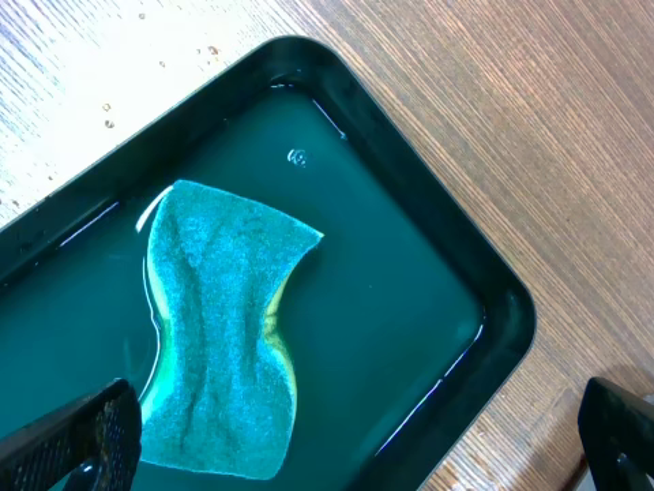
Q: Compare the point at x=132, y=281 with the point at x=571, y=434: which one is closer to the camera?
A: the point at x=132, y=281
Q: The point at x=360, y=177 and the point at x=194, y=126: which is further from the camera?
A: the point at x=360, y=177
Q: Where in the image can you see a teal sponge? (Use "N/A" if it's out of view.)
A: x=218, y=328
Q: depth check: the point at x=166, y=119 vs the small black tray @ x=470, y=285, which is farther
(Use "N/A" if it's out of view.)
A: the small black tray @ x=470, y=285
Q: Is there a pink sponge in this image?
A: no
